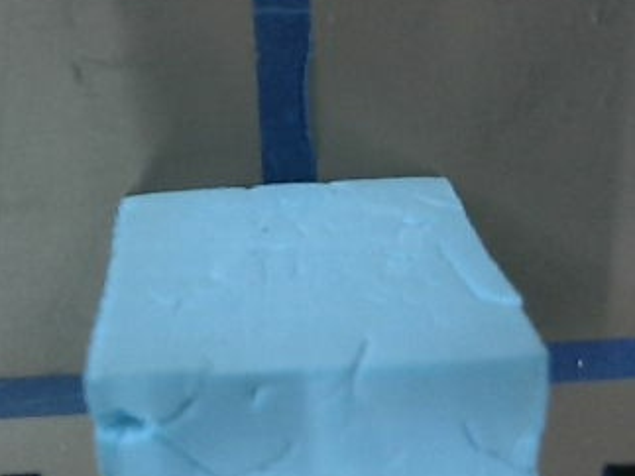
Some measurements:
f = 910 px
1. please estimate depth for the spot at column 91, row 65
About 154mm
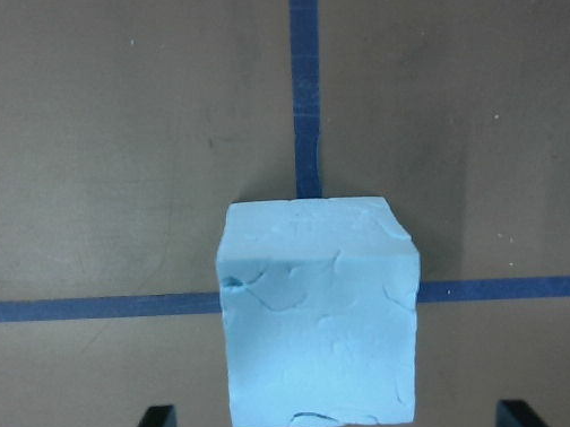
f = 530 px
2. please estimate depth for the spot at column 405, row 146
About 198mm
